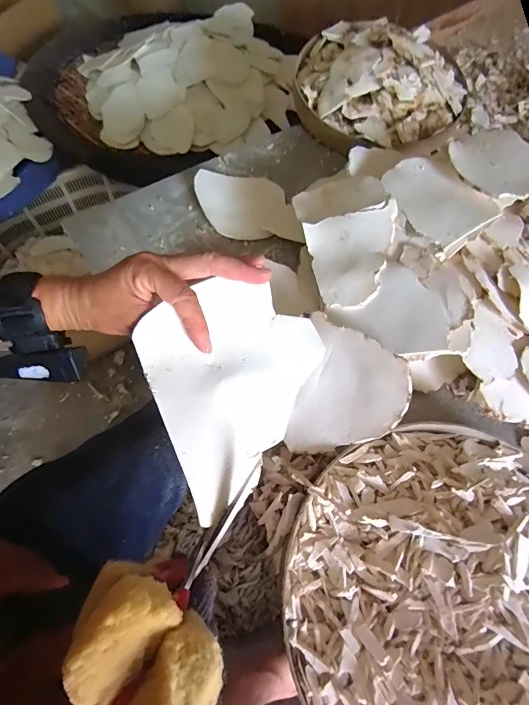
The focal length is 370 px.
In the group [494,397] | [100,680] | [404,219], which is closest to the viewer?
[100,680]

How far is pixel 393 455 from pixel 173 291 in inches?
10.49

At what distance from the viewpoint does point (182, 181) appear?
578 millimetres

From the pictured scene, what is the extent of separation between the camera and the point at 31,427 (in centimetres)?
95.9

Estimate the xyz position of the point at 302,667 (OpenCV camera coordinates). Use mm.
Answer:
(30, 249, 296)

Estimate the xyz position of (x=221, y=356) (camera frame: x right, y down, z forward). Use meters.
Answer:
(-0.034, 0.003, 0.294)

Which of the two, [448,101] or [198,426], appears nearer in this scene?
[198,426]

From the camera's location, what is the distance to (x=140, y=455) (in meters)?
0.474

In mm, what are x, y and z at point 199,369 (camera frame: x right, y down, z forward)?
(-49, 13, 284)

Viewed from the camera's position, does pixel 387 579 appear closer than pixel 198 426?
No

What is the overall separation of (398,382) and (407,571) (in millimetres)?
165

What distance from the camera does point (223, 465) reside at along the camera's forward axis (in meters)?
0.264

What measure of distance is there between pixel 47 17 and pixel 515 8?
4.979 feet

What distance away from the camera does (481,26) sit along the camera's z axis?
833mm

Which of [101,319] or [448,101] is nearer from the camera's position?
[101,319]

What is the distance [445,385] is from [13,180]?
107.2 cm

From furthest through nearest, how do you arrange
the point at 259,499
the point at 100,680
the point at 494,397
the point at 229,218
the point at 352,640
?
the point at 229,218
the point at 494,397
the point at 259,499
the point at 352,640
the point at 100,680

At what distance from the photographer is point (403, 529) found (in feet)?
1.098

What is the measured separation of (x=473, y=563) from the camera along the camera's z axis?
318 millimetres

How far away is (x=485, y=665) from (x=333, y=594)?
12.1 cm

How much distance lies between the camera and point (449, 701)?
0.281 metres

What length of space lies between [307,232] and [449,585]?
1.249ft

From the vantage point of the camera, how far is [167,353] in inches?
11.11
